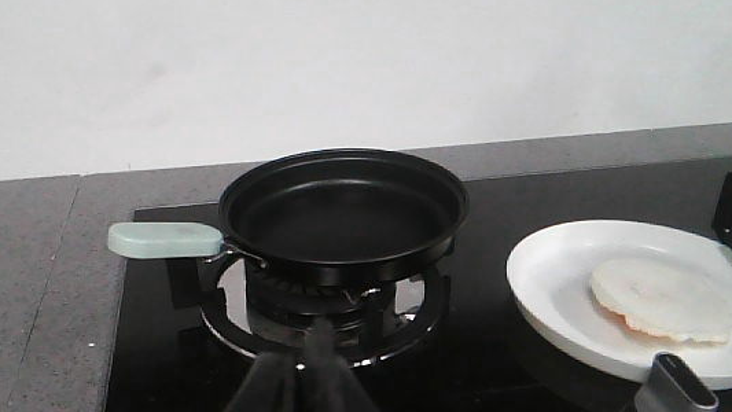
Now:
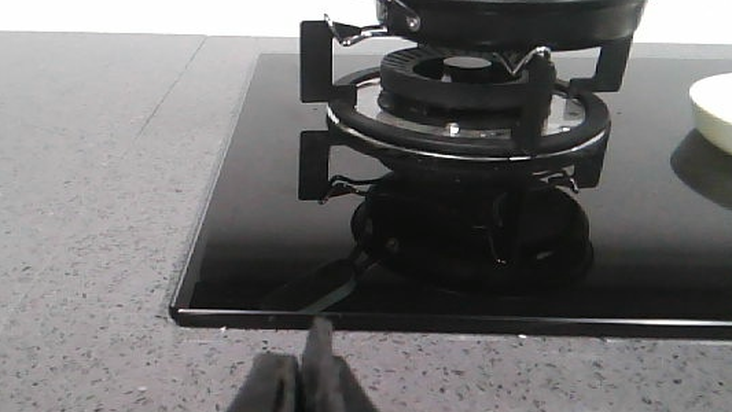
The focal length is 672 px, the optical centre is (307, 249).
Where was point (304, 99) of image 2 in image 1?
[177, 308]
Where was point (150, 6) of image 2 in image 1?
[18, 155]
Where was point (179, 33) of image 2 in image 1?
[52, 176]
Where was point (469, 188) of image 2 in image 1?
hidden
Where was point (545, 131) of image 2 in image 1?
[388, 327]
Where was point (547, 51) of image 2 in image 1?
[379, 290]
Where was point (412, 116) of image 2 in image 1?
[275, 317]
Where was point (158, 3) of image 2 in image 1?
[27, 152]
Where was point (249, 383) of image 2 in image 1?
on the gripper
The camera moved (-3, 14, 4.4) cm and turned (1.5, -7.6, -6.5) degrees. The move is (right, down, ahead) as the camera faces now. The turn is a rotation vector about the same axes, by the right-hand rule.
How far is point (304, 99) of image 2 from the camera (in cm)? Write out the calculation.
Match in image 1: (177, 308)
Lens distortion: small
Without the rotation = (177, 308) rotated by (-1.5, 7.6, 6.5) degrees = (261, 315)
Shift in y = 315 - 99 = 216 px
Pixels from centre = 315 - 249 = 66 px
Depth = (focal length * move down - pixels from centre * move ahead) / shift = (672 * 14 - 66 * 4.4) / 216 = (9408 - 290.4) / 216 = 9117.6 / 216 = 42.2 cm
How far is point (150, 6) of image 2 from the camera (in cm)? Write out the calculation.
Match in image 1: (18, 155)
Lens distortion: small
Without the rotation = (18, 155) rotated by (-1.5, 7.6, 6.5) degrees = (130, 151)
Shift in y = 151 - 6 = 145 px
Pixels from centre = 151 - 249 = -98 px
Depth = (focal length * move down - pixels from centre * move ahead) / shift = (672 * 14 - (-98) * 4.4) / 145 = (9408 - (-431.2)) / 145 = 9839.2 / 145 = 67.9 cm
